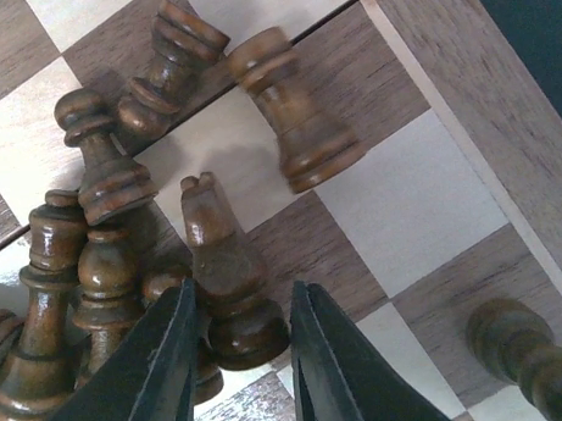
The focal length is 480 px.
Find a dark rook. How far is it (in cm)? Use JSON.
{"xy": [289, 110], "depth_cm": 9.5}
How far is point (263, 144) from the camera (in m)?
0.105
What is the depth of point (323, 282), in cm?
10.5
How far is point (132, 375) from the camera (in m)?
0.059
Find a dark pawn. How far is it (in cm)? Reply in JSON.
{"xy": [527, 363], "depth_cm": 8.4}
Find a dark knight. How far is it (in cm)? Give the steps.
Pixel: (212, 244)
Edge pixels: (194, 177), (257, 367)
Size in pixels = √((257 - 194)² + (367 - 177)²) = 200 px
True size ≈ 4.0 cm
Distance = focal length × true size / size in pixels = 480 × 4.0 / 200 = 9.6 cm
